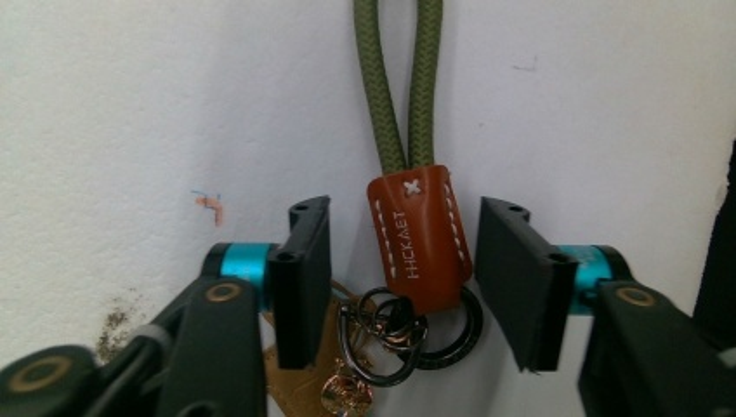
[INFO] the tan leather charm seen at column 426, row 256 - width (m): 0.022
